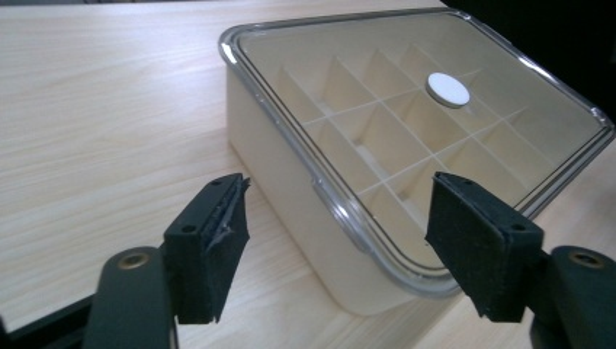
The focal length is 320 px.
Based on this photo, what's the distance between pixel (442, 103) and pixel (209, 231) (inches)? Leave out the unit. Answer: 8.4
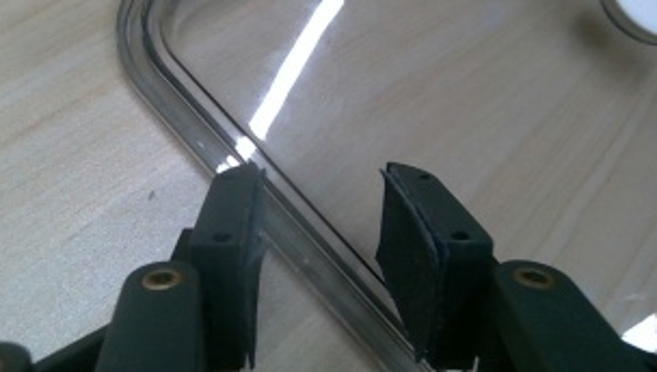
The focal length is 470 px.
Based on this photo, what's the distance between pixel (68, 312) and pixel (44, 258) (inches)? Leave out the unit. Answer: 0.5
